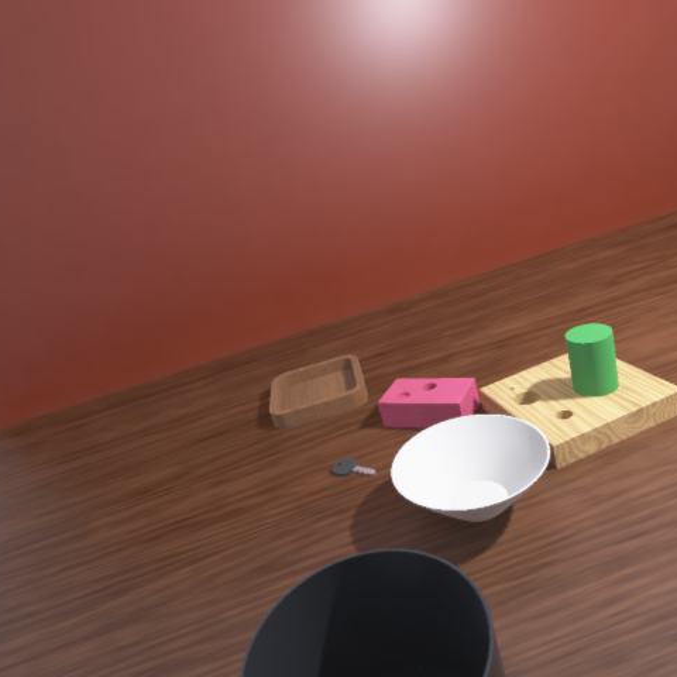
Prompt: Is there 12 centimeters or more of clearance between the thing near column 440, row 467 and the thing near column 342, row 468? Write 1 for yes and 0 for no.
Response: 0

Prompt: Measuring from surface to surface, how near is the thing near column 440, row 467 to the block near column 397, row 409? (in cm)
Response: 5 centimeters.

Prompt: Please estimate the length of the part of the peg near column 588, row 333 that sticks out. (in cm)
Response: 5 centimeters.

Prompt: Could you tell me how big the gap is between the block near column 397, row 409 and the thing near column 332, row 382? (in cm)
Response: 4 centimeters.

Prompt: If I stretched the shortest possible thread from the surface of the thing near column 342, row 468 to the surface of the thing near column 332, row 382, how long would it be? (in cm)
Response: 9 centimeters.

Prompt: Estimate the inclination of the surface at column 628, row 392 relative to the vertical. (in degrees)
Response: 90 deg.

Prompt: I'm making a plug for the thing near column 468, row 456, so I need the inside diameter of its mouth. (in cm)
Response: 11 centimeters.

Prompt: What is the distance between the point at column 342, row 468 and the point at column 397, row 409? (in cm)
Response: 8 centimeters.

